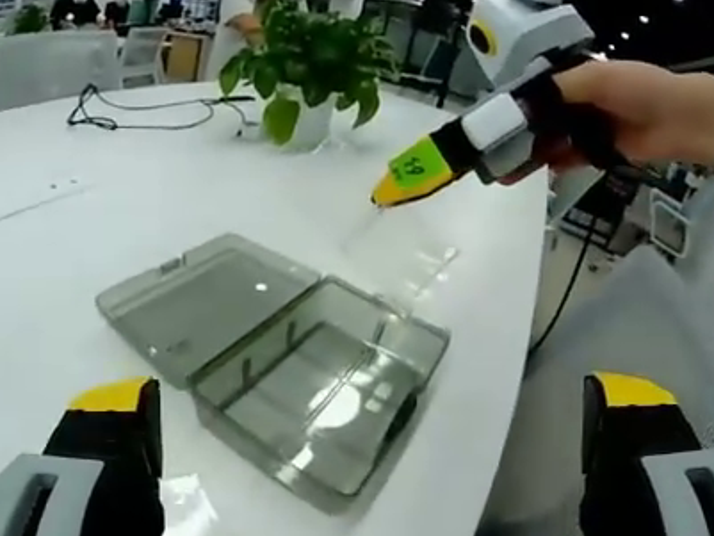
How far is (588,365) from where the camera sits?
27.1 centimetres

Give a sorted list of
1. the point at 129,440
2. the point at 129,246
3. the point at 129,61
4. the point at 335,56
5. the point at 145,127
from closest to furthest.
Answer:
the point at 129,440, the point at 129,246, the point at 335,56, the point at 145,127, the point at 129,61

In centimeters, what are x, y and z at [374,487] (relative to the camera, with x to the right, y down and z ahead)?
(1.0, 14.3, 21.3)

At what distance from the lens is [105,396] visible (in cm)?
8.1

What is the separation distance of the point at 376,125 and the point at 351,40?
0.472m

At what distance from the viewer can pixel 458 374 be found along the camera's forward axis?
0.311 meters

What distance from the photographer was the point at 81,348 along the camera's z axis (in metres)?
0.231

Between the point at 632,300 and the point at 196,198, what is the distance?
0.510 metres

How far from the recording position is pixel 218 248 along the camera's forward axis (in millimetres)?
341

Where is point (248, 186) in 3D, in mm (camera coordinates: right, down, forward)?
(-161, -117, 526)

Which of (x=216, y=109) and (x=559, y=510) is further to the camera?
(x=216, y=109)

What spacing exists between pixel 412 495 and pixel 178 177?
1.634ft

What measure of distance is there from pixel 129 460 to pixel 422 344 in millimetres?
248

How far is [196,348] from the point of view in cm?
24.0

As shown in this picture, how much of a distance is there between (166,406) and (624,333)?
35.5 cm

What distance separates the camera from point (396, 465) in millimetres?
229

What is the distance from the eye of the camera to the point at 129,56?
1944 millimetres

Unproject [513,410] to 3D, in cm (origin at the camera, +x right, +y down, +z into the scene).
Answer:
(14.0, 13.4, 30.5)

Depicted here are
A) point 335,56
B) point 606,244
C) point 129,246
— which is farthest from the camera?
point 606,244

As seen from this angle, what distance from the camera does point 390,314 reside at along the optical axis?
0.299 metres

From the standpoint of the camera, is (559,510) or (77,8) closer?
(559,510)

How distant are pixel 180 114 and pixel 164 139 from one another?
19.3cm

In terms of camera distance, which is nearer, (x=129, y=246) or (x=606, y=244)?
(x=129, y=246)
